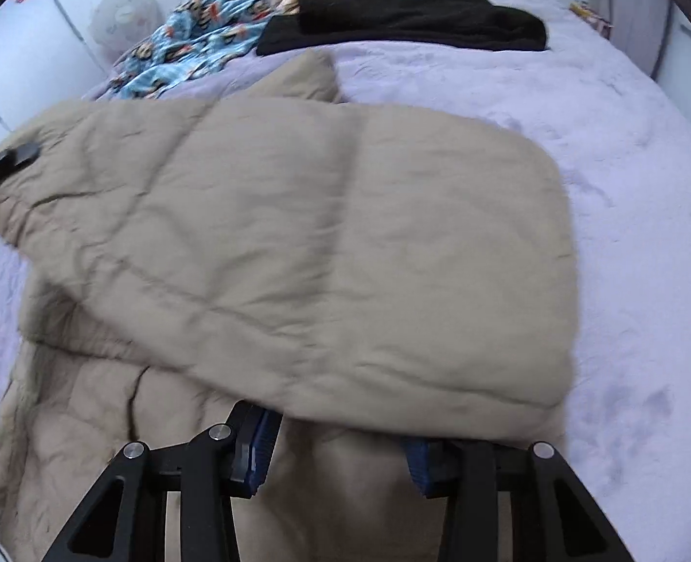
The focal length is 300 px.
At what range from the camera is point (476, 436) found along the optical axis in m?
0.074

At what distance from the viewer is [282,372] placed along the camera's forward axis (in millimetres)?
85

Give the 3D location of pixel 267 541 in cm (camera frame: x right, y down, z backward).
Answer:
(-3.6, 12.2, -10.0)

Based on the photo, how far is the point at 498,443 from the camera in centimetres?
7.5

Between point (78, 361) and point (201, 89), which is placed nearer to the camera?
point (78, 361)

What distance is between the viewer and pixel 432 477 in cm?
6.6

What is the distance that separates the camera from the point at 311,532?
102 millimetres

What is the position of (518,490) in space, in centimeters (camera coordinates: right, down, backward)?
(5.1, 5.9, -6.2)

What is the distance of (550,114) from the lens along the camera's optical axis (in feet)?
0.719

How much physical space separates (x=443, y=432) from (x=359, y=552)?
8.1 cm

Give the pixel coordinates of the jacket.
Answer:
[297, 241]

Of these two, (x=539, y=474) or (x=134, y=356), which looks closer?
(x=539, y=474)

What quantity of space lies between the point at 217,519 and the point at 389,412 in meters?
0.054

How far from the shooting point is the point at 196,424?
0.137 m

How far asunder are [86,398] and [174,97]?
440mm

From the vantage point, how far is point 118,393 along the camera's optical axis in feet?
0.498

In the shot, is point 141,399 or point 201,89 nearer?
point 141,399
